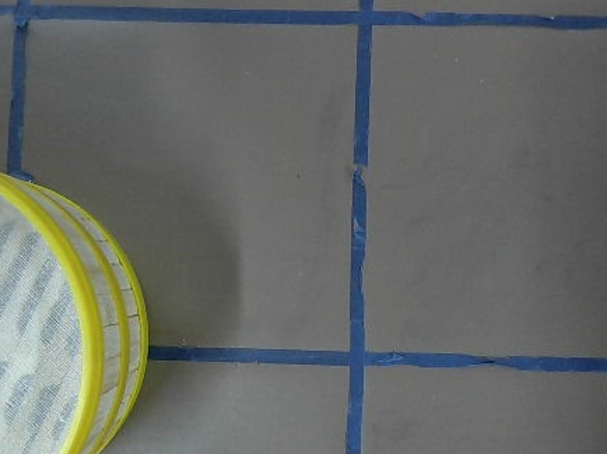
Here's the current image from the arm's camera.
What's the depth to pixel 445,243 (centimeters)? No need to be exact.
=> 45 cm
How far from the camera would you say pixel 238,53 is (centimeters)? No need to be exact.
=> 46 cm
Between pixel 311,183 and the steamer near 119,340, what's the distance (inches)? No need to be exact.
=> 7 in
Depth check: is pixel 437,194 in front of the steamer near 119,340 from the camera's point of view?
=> Nope
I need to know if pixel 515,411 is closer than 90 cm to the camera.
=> Yep
